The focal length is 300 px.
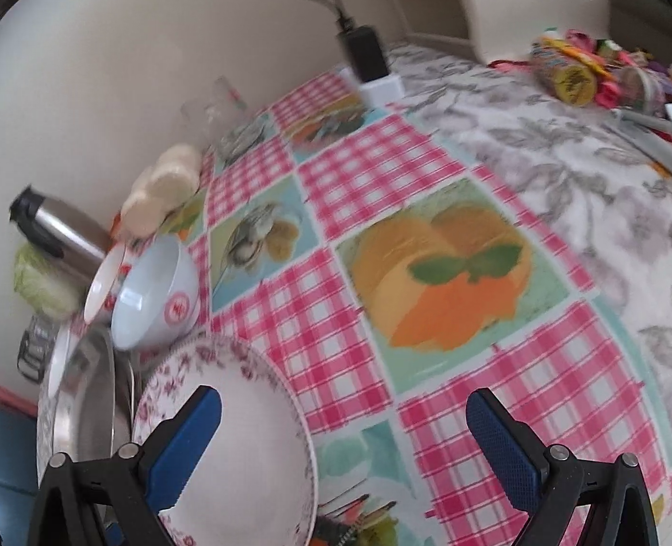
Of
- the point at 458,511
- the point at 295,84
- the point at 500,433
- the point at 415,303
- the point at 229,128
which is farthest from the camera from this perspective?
the point at 295,84

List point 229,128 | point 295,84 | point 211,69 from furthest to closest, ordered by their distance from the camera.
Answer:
1. point 295,84
2. point 211,69
3. point 229,128

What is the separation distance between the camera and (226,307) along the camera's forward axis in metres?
0.239

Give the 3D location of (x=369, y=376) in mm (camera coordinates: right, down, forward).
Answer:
(18, 57, 156)

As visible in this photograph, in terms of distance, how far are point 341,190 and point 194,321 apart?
175 mm

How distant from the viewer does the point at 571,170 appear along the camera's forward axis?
16.1 cm

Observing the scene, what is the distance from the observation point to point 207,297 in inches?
10.15

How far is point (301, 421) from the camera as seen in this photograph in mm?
129

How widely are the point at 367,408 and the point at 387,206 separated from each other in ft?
0.467

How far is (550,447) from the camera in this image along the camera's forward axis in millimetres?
56

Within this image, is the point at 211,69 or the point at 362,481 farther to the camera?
the point at 211,69

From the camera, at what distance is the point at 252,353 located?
0.165 m

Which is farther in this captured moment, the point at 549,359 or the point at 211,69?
the point at 211,69

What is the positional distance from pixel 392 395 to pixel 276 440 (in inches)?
2.92

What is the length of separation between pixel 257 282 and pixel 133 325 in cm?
14.3

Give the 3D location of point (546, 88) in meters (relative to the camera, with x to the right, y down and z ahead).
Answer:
(0.233, -0.218, 0.221)

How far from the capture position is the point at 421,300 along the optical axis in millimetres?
166

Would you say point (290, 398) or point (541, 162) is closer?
point (290, 398)

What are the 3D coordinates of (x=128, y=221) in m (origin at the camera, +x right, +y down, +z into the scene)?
(-0.326, -0.090, 0.378)

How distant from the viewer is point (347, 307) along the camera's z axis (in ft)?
0.609

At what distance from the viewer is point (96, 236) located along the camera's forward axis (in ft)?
1.436

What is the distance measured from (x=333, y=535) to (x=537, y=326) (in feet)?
0.519

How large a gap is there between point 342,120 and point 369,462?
337 millimetres
